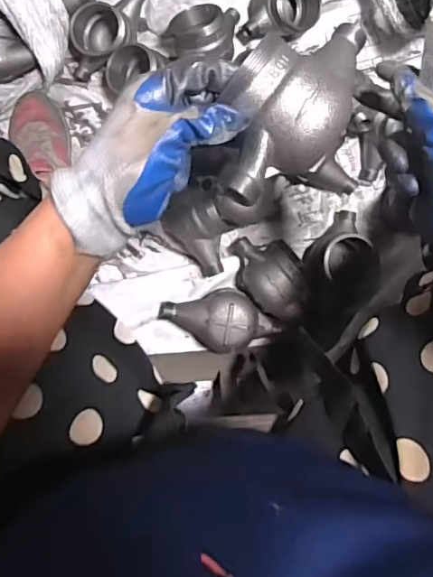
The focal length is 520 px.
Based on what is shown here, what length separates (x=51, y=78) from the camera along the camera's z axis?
2.361 ft

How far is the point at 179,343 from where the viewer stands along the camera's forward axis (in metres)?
0.81

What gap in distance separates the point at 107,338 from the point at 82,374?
1.50 inches

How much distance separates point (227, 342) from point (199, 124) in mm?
452

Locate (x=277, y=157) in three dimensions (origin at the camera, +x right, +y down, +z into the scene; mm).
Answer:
(41, -88, 335)

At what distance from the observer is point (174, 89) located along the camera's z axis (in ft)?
1.02

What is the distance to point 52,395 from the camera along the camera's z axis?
420 mm

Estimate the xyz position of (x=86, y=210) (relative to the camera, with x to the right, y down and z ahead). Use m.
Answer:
(-0.076, -0.048, 0.307)

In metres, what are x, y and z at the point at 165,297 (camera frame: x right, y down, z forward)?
(-0.073, 0.004, 0.796)

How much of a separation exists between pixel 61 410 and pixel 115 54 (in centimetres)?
49.3

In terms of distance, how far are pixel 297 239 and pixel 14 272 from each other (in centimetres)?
54.3

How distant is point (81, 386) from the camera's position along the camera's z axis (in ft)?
1.45

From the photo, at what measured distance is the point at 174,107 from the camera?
12.47 inches

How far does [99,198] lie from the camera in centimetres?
31.1

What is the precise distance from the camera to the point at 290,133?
12.73 inches

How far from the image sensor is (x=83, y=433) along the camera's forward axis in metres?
0.43
